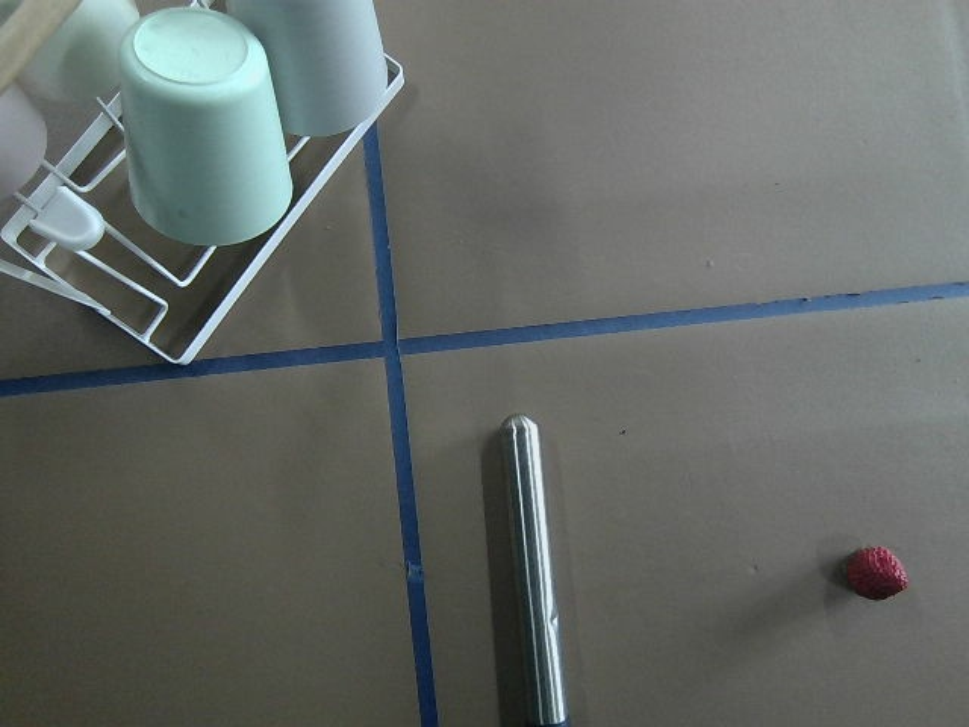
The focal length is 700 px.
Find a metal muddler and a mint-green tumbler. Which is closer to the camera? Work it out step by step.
Metal muddler: at (520, 432), depth: about 41.1 cm
Mint-green tumbler: at (209, 182), depth: about 30.8 cm
Compare the depths: 30.8 < 41.1
Closer to the camera: mint-green tumbler
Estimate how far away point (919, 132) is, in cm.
46.7
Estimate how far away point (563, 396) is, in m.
0.432
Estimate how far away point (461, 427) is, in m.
0.426
